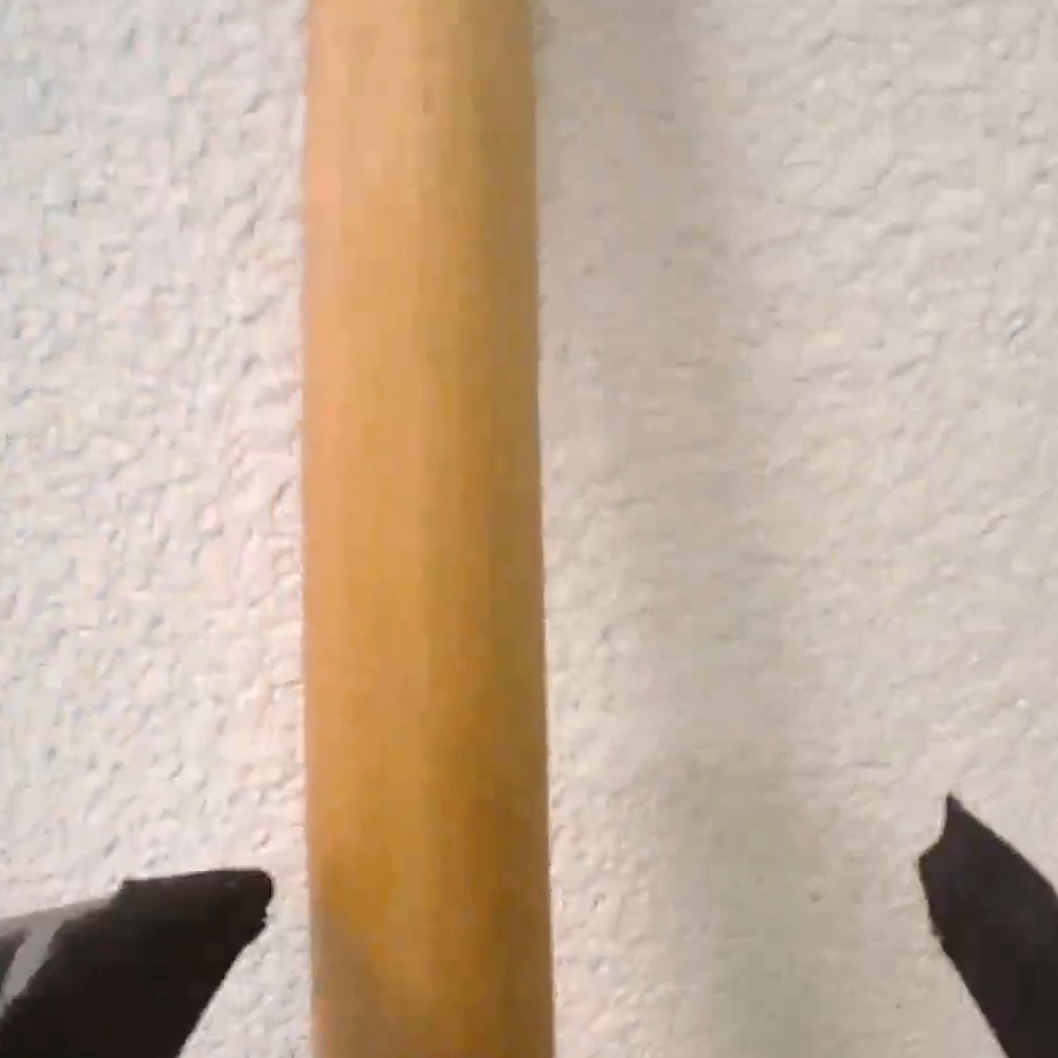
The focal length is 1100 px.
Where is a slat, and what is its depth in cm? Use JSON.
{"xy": [426, 438], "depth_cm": 12.2}
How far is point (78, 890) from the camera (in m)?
0.201
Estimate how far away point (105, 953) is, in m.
0.091
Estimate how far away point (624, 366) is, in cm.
18.2
